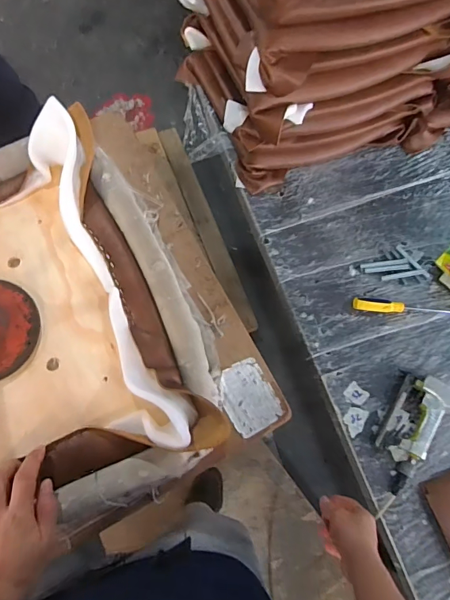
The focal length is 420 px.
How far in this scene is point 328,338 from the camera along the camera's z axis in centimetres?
95.8

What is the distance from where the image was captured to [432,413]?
2.897 feet

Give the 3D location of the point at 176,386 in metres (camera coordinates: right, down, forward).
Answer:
(-0.066, 0.114, 0.558)

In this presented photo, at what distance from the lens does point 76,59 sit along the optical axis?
2.116 meters

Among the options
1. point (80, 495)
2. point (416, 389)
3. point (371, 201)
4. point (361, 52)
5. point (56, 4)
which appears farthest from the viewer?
point (56, 4)

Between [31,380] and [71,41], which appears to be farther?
[71,41]

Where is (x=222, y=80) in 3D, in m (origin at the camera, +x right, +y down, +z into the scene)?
(-0.008, -0.555, 1.041)

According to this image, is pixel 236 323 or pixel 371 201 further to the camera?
pixel 371 201

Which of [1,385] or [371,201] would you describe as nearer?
[1,385]

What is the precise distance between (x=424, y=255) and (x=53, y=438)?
0.898m

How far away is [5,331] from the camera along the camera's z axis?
568 mm

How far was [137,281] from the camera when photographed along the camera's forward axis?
2.015 ft

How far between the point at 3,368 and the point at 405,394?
77.9 cm

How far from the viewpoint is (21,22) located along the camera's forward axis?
2097 millimetres

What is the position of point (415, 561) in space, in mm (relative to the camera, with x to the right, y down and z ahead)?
(364, 501, 832)

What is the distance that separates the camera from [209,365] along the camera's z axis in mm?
631

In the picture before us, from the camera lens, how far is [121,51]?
212.8 centimetres

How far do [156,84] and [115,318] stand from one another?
188.5 cm

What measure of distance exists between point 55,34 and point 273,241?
1.924 m

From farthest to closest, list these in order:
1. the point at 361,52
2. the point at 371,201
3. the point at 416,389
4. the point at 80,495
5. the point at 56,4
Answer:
the point at 56,4
the point at 371,201
the point at 416,389
the point at 361,52
the point at 80,495

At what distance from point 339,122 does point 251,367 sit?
672mm

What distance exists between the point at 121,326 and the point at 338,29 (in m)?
0.651

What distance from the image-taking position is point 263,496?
4.245 ft
